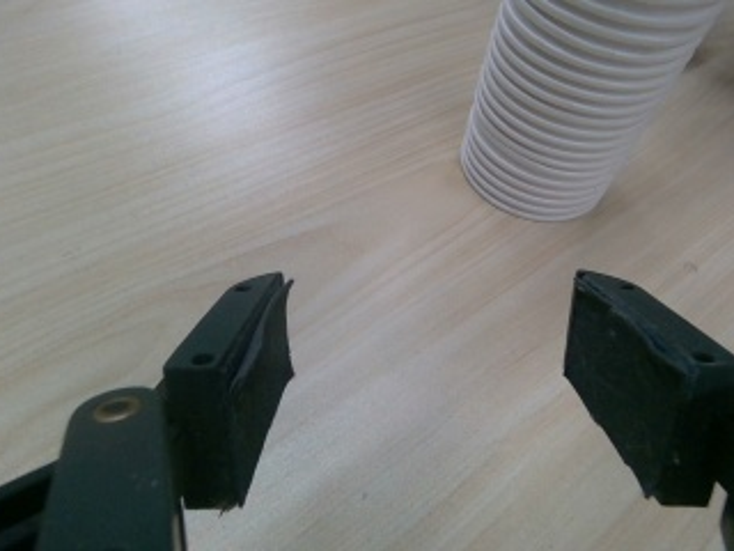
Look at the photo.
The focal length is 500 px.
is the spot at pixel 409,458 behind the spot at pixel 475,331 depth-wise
No.
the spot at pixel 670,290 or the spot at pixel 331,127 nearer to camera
The spot at pixel 670,290.
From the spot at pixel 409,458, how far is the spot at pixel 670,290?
About 13.7 centimetres.
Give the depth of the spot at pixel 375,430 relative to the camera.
About 16.8 centimetres.
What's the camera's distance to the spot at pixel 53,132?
About 23.7 centimetres.
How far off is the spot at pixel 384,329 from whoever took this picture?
About 19.0 centimetres.
